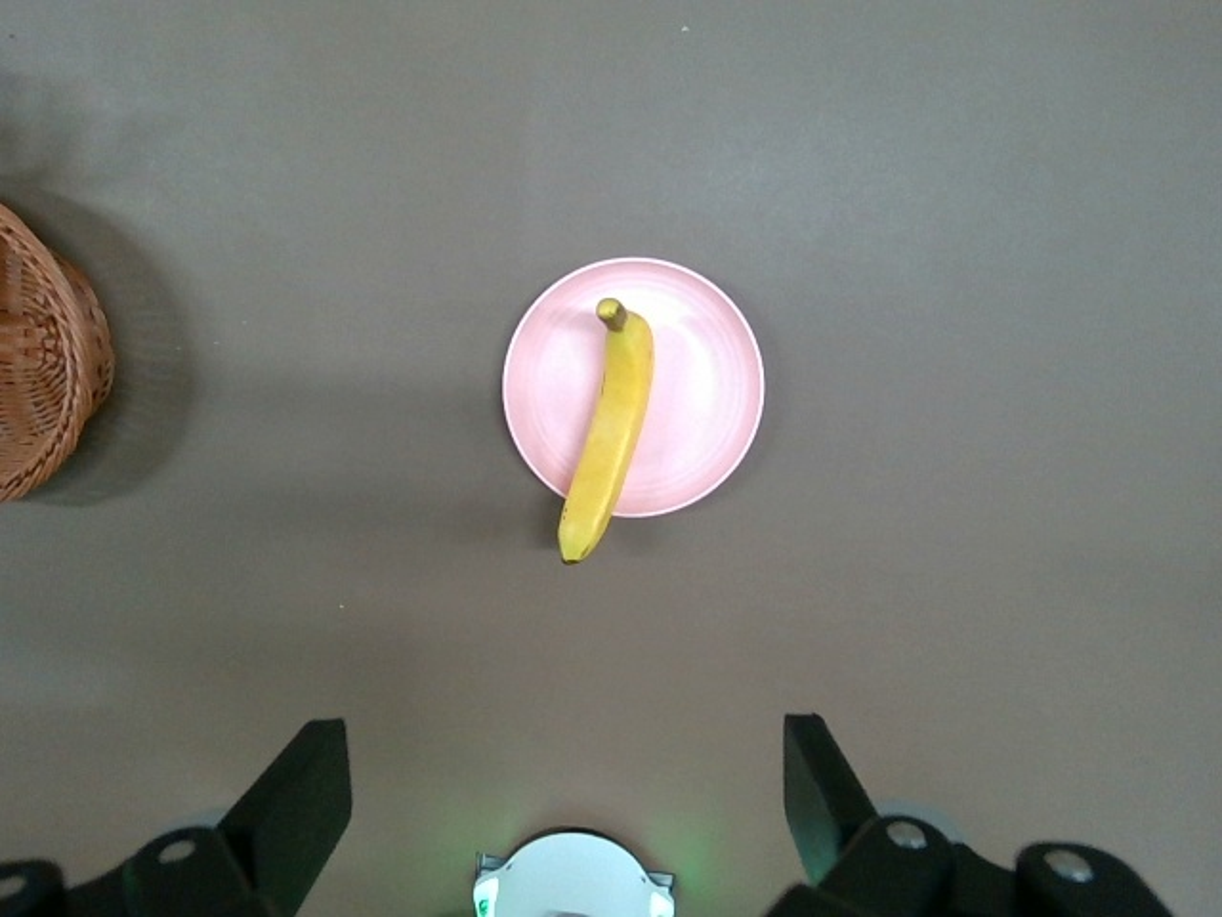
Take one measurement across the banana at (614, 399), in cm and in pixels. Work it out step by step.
Actual size ≈ 18.0 cm
Edges: (587, 554), (630, 311)
Apparent size = √((630 − 587)² + (554 − 311)²) = 247 px
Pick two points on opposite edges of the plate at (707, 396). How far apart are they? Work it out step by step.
Actual size ≈ 19.6 cm
Edges: (512, 342), (757, 429)
Apparent size = √((757 − 512)² + (429 − 342)²) = 260 px
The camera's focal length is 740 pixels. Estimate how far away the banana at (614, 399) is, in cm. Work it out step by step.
Depth = focal length × actual size ÷ apparent size = 740 × 18.0 ÷ 247 = 53.9 cm
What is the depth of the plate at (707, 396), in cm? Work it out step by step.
Depth = focal length × actual size ÷ apparent size = 740 × 19.6 ÷ 260 = 55.8 cm
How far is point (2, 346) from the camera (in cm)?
56.4
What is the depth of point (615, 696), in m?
0.645
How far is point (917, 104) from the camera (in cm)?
52.8
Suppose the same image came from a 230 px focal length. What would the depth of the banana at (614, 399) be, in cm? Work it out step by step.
Depth = focal length × actual size ÷ apparent size = 230 × 18.0 ÷ 247 = 16.8 cm
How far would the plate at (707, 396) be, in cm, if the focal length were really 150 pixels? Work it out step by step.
Depth = focal length × actual size ÷ apparent size = 150 × 19.6 ÷ 260 = 11.3 cm
